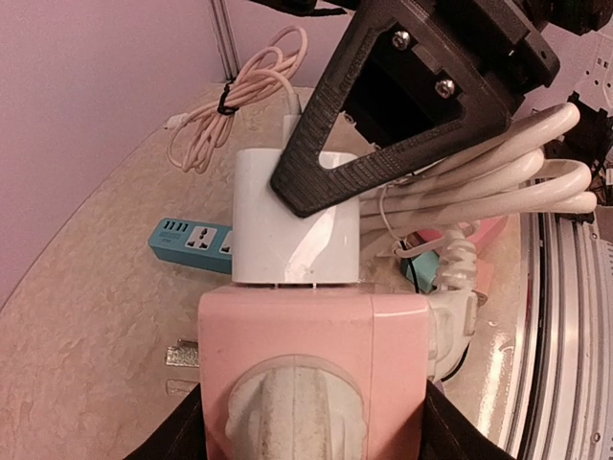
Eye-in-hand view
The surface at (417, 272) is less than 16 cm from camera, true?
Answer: no
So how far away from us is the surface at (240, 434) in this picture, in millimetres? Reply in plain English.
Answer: Seen from the camera, the surface at (240, 434) lies at a depth of 65 mm.
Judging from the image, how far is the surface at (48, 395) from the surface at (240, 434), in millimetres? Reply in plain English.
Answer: The segment joining the surface at (48, 395) and the surface at (240, 434) has a length of 427 mm.
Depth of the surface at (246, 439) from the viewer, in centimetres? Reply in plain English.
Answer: The surface at (246, 439) sits 6.3 cm from the camera.
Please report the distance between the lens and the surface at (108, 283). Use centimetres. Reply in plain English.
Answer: Measured from the camera, the surface at (108, 283) is 41.1 cm away.
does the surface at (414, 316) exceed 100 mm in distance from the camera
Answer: no
